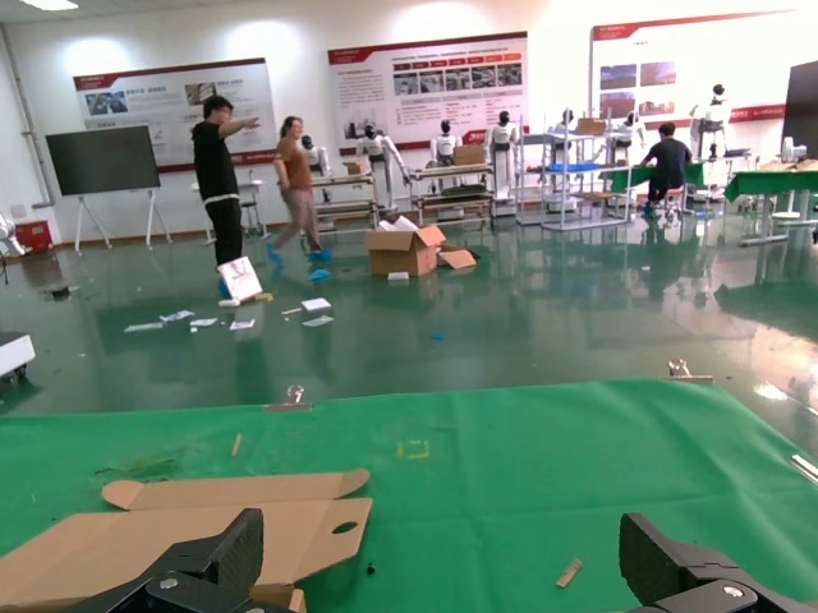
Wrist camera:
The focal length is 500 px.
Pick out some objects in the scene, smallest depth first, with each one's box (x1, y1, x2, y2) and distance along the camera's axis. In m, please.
- open brown cardboard box: [0, 470, 372, 613]; 0.469 m
- open brown cardboard box: [364, 225, 445, 277]; 4.300 m
- white humanoid robot: [690, 84, 731, 158]; 6.406 m
- wall poster board: [589, 10, 810, 128]; 6.586 m
- wall poster board: [74, 59, 277, 172]; 6.633 m
- red box: [17, 221, 54, 254]; 6.680 m
- white humanoid robot: [612, 111, 645, 165]; 6.772 m
- black television screen: [46, 126, 160, 195]; 6.798 m
- wall poster board: [328, 32, 528, 155]; 6.893 m
- white humanoid robot: [486, 111, 519, 202]; 7.043 m
- white humanoid robot: [357, 124, 409, 209]; 7.044 m
- white humanoid robot: [427, 120, 463, 193]; 7.073 m

